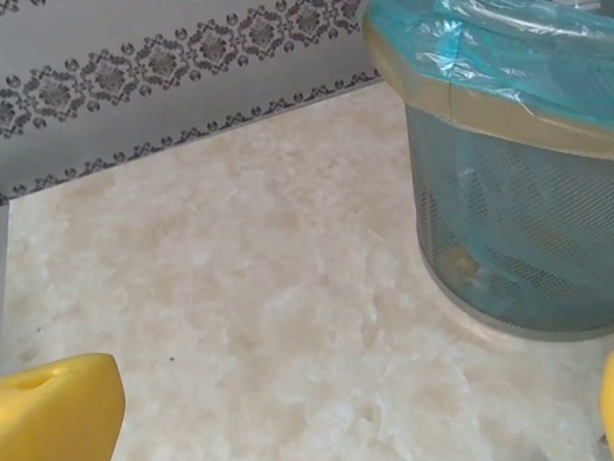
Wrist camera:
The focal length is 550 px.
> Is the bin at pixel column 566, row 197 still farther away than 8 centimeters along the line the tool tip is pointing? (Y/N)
Y
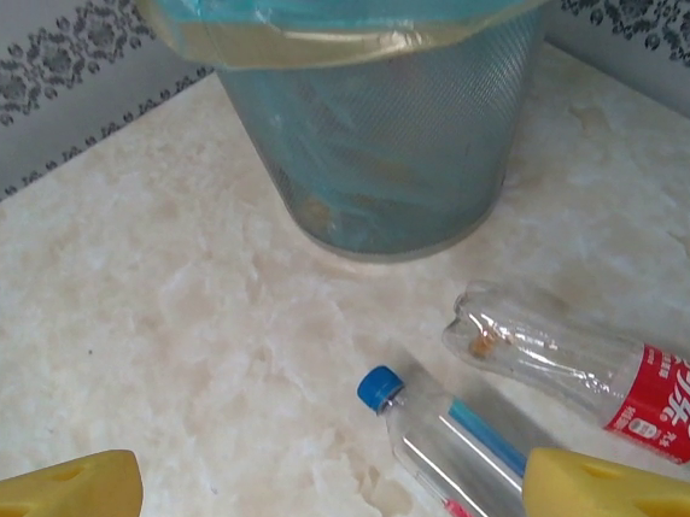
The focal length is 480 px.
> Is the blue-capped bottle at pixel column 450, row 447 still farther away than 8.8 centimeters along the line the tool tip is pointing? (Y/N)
Y
